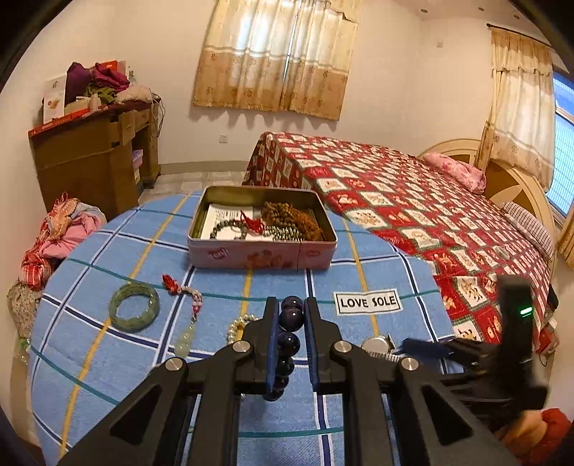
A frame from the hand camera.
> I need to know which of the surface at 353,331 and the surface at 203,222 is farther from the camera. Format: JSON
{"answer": "surface at 203,222"}
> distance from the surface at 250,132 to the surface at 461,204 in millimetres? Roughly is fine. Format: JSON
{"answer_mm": 1931}
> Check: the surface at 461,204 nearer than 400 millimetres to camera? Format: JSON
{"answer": false}
